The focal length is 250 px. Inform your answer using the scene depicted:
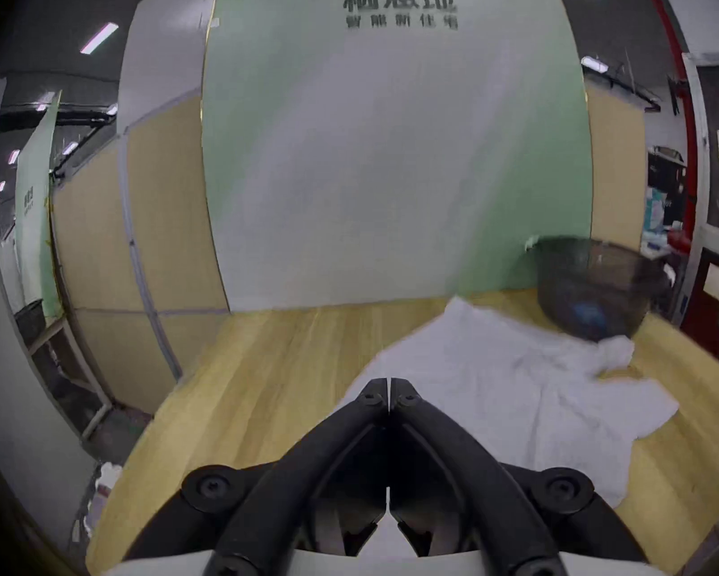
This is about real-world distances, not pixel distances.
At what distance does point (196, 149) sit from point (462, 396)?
0.845 metres

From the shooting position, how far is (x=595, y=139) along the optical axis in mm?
454

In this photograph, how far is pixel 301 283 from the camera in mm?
673

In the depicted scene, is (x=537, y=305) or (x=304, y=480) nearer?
(x=304, y=480)

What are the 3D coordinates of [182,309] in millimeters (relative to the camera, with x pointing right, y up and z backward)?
(-598, -80, -737)

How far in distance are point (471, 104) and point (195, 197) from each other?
2.537 feet

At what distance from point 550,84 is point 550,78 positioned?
0.072 feet

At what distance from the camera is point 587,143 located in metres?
0.459

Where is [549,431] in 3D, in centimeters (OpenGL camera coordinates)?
(25.0, -20.5, -24.8)

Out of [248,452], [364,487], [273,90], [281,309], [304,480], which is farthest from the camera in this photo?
[281,309]

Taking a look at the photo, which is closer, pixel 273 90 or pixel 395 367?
pixel 395 367

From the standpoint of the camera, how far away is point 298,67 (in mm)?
464

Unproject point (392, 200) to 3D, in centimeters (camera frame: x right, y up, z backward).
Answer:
(7.7, 20.9, -58.3)

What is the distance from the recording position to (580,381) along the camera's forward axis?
278 mm

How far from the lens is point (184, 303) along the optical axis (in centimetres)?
72.9

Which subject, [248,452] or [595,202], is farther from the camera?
[595,202]

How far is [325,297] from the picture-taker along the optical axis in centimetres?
68.5

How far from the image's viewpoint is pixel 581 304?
0.368m

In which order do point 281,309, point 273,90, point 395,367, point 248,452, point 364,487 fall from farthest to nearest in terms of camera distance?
point 281,309 → point 273,90 → point 395,367 → point 248,452 → point 364,487

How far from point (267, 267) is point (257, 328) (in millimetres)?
163

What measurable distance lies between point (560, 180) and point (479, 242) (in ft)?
1.040

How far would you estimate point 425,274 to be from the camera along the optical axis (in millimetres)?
648

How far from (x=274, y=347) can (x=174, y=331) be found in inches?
21.11
